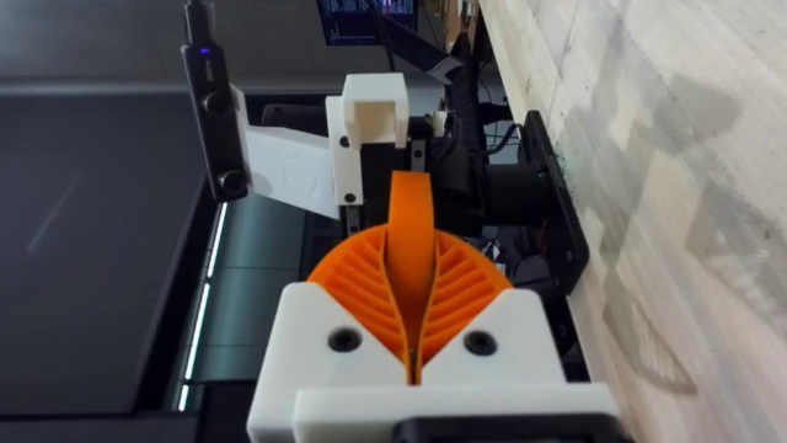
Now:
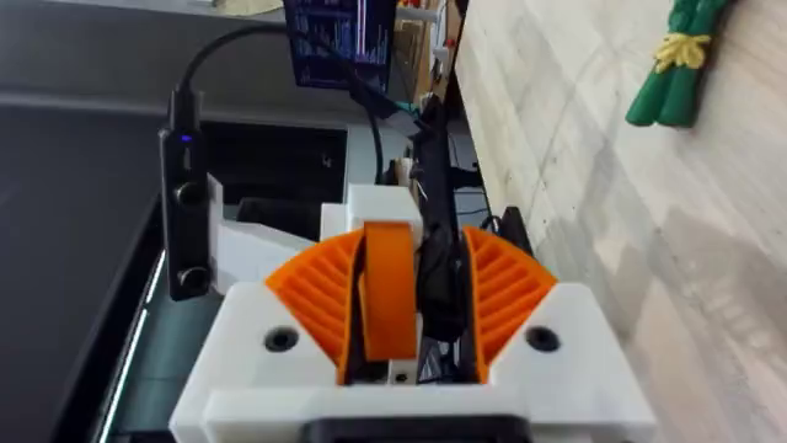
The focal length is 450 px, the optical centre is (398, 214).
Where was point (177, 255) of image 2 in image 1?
[213, 157]
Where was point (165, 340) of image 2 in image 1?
[228, 306]
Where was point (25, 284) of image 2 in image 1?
[100, 261]
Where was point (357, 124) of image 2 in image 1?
hidden
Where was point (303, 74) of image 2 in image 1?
[332, 32]
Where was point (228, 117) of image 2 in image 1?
[264, 91]
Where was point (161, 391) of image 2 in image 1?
[230, 353]
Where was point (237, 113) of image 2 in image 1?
[273, 86]
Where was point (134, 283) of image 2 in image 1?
[195, 255]
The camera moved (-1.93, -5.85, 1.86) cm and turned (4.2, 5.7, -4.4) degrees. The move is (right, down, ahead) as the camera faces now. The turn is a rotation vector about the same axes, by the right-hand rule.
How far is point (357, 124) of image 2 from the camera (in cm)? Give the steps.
In image 1: hidden, so can't triangulate
Depth by eye ≈ 344.9 cm
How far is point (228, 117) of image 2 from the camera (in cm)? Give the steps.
In image 1: (264, 91)
Lens distortion: small
Without the rotation = (264, 91) rotated by (-4.2, -5.7, 4.4) degrees = (226, 111)
Disparity in y = 111 − 117 = -6 px, too small to triangulate
Depth by eye ≈ 334.6 cm
